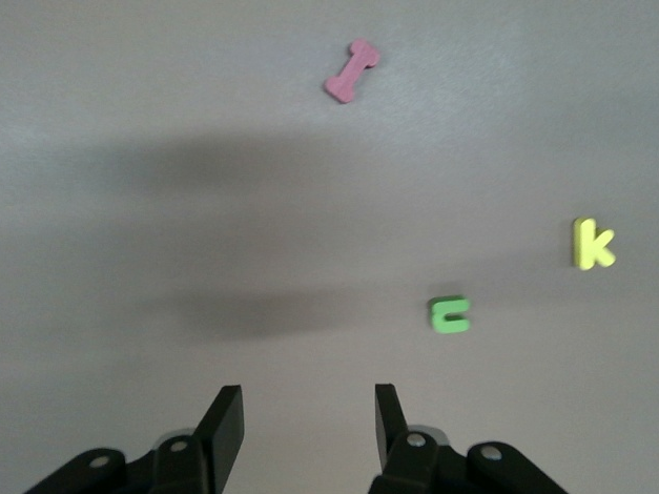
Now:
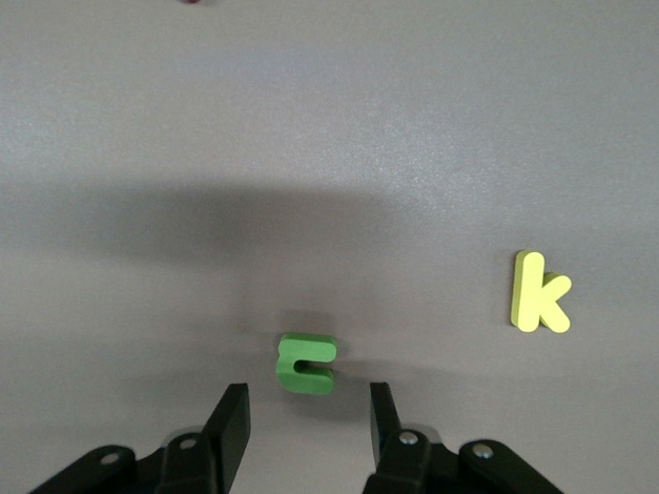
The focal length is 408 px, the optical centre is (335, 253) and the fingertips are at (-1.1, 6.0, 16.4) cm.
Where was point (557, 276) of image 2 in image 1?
[604, 231]
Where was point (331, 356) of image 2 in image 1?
[466, 307]
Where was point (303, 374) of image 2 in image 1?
[449, 321]
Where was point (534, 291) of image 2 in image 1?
[589, 244]
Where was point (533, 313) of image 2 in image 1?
[589, 258]
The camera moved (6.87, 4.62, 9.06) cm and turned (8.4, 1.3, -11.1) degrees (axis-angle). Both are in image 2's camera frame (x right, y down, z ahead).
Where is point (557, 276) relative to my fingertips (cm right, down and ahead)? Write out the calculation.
Same point in image 1: (604, 231)
Lens distortion: small
With the camera's turn undone = (604, 231) rotated by (-8.4, -1.3, 11.1) degrees = (588, 342)
Parallax in y = 342 − 276 = 66 px
Pixels from centre = 342 − 253 = 89 px
Depth = (focal length × move down − pixels from centre × move ahead) / parallax = (408 × 4.62 − 89 × 9.06) / 66 = (1884.96 − 806.34) / 66 = 1078.62 / 66 = 16.3 cm
Right of the camera = (x − centre x) × depth / focal length = (557 − 335) × 16.3 / 408 = 8.9 cm
Down from the camera = (y − centre y) × depth / focal length = (276 − 253) × 16.3 / 408 = 0.9 cm
Offset = (right, down, depth) − fingertips = (8.9, 0.9, 16.3) − (-1.1, 6.0, 16.4) = (10.0, -5.1, -0.1) cm
Between the fingers? no
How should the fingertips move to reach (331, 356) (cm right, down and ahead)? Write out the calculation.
Same point in image 1: (466, 307)
Lens distortion: small
With the camera's turn undone = (466, 307) rotated by (-8.4, -1.3, 11.1) degrees = (441, 393)
Parallax in x = 441 − 331 = 110 px
Pixels from centre = 441 − 335 = 106 px
Depth = (focal length × move right − pixels from centre × move ahead) / parallax = (408 × 6.87 − 106 × 9.06) / 110 = (2802.96 − 960.36) / 110 = 1842.6 / 110 = 16.8 cm
Right of the camera = (x − centre x) × depth / focal length = (331 − 335) × 16.8 / 408 = -0.2 cm
Down from the camera = (y − centre y) × depth / focal length = (356 − 253) × 16.8 / 408 = 4.2 cm
Offset = (right, down, depth) − fingertips = (-0.2, 4.2, 16.8) − (-1.1, 6.0, 16.4) = (0.9, -1.8, 0.4) cm
Between the fingers? maybe
